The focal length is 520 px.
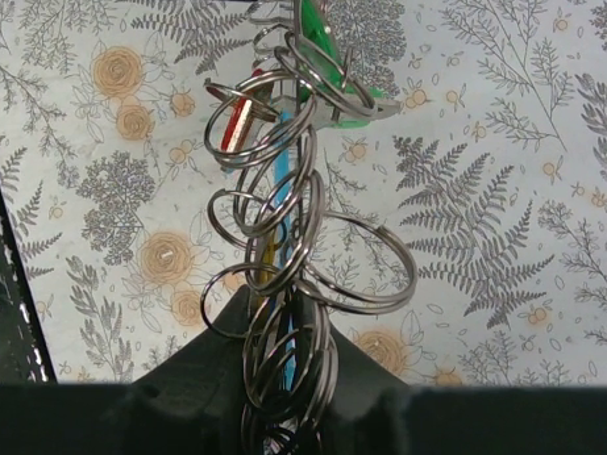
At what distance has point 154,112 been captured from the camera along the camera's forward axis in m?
0.387

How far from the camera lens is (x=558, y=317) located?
1.256 feet

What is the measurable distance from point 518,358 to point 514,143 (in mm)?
157

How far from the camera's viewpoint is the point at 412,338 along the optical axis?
382mm

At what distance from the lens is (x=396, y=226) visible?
1.262ft

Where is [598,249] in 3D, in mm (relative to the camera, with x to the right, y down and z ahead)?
(215, 16, 384)

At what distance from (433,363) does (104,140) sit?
0.978ft

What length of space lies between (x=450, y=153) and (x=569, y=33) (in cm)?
12.5

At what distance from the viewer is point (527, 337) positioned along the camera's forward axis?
0.382 meters

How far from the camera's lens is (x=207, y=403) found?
67mm

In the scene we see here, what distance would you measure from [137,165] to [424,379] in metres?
0.267

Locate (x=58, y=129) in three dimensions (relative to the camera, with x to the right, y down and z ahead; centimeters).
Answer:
(-18.8, -7.5, 38.6)

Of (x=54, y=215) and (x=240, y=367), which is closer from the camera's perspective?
(x=240, y=367)

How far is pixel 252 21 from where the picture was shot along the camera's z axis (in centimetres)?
38.9

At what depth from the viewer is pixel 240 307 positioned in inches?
4.84

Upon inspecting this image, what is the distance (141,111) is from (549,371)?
35.9cm

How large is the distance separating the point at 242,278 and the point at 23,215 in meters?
0.177

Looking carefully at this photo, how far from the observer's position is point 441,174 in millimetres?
386

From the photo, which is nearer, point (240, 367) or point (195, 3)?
point (240, 367)

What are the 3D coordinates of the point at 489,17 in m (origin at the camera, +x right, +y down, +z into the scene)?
(0.137, -0.156, 0.390)
